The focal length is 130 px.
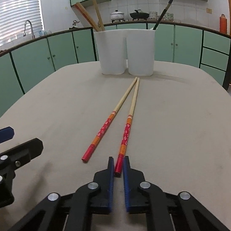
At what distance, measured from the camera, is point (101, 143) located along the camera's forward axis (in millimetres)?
147

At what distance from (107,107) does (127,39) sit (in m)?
0.182

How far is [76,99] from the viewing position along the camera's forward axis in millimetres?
242

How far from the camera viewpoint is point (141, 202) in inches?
2.46

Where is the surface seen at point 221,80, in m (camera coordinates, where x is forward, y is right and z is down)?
(1.223, 1.358, -0.497)

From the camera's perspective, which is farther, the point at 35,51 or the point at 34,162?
the point at 35,51

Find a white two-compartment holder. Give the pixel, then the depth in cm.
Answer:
(124, 51), 29.5 cm

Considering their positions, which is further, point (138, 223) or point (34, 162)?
point (34, 162)

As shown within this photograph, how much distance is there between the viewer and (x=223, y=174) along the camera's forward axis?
90mm

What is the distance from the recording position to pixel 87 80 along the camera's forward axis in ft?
1.065

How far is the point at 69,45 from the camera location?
1.549 metres

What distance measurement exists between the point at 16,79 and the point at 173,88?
59.44 inches

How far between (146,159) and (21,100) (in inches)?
13.92

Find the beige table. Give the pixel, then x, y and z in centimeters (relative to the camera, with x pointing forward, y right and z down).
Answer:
[192,131], at (14.7, 10.0, 1.9)

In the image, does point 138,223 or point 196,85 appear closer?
point 138,223

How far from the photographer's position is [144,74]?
0.311 m

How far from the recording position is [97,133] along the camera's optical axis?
161 millimetres

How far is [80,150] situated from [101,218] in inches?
3.16

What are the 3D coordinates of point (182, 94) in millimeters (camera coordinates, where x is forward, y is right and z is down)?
(225, 130, -43)
